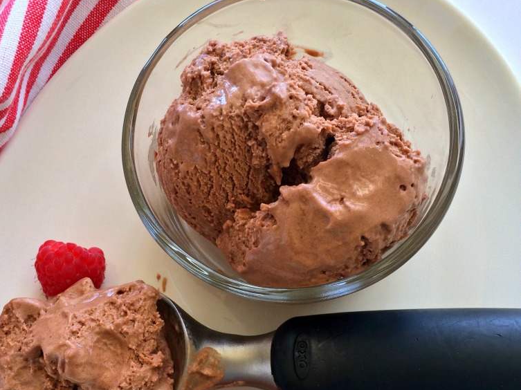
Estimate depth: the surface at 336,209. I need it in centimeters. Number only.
19.9
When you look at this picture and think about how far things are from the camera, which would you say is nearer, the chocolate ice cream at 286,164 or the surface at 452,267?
chocolate ice cream at 286,164
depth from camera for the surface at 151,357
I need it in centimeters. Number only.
22.4
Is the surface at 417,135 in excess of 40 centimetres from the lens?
No
